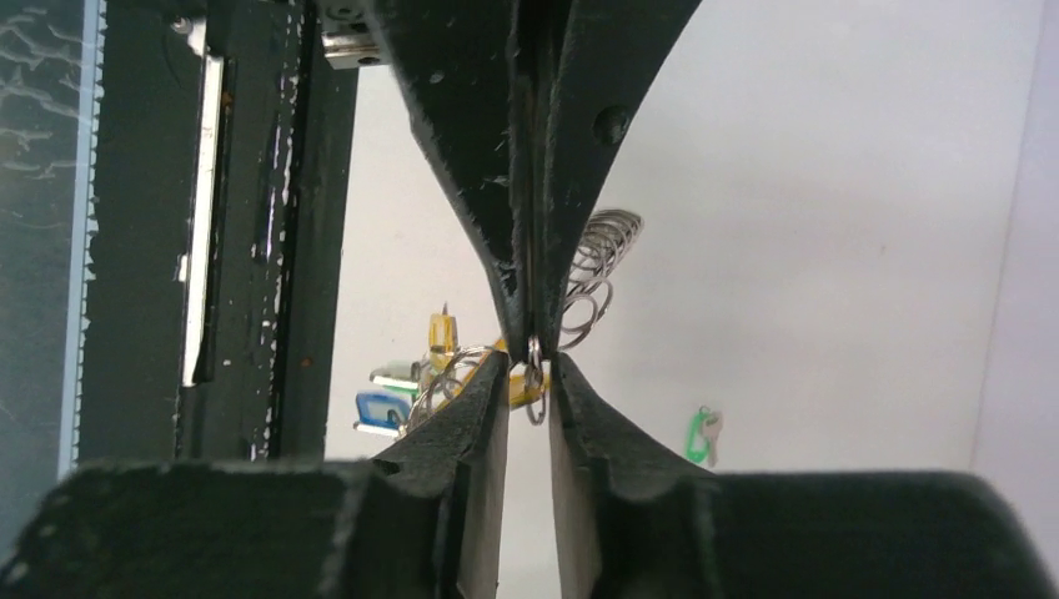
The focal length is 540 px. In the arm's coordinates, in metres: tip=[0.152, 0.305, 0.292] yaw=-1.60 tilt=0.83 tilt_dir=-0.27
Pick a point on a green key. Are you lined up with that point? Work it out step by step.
Green key: pixel (703, 433)
Spot straight below the gripper: (525, 359)
Gap right in the image ~ 0.246 m
Gap up in the image ~ -0.142 m
Image right, in the arm's axes = (cos(yaw), sin(yaw)) = (cos(-1.60), sin(-1.60)) = (-0.029, -1.000)
Image up, in the arm's axes = (-sin(yaw), cos(yaw)) = (1.000, -0.029)
Move = gap right * image right + gap up * image up = 0.246 * (-0.029, -1.000) + (-0.142) * (1.000, -0.029) = (-0.149, -0.242) m
New position = tip + move = (0.152, 0.305) + (-0.149, -0.242) = (0.003, 0.063) m
Distance to move = sqrt((-0.149)**2 + (-0.242)**2) = 0.284 m
Lined up (within 0.02 m)? 0.284 >= 0.02, so no
